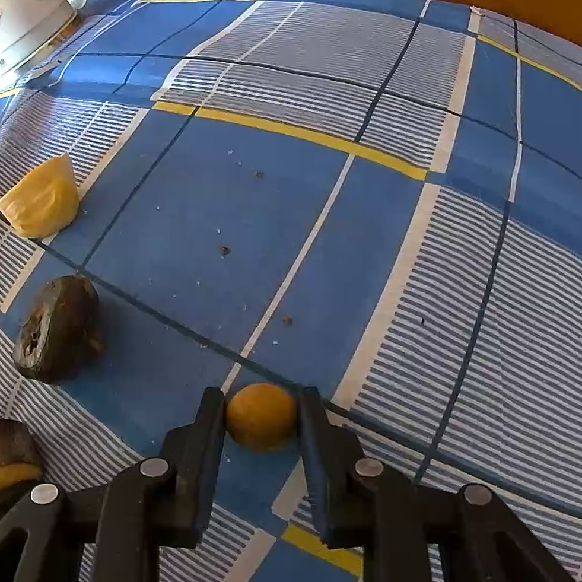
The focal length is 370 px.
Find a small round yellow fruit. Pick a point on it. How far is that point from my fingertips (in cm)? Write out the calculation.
Where the fingertips would meet: at (263, 401), depth ≈ 12.9 cm
Small round yellow fruit: at (261, 417), depth ≈ 11.0 cm
Ahead = object depth - fingertip depth = 11.0 - 12.9 = -1.9 cm
Right of the fingertips ≈ -0.1 cm
Down from the fingertips ≈ 0.0 cm
Total distance = √(ahead² + right² + down²) = √((-1.9)² + (-0.1)² + 0.0²) = 1.9 cm
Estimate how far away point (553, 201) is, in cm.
12.9
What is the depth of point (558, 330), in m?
0.112
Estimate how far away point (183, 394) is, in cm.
13.4
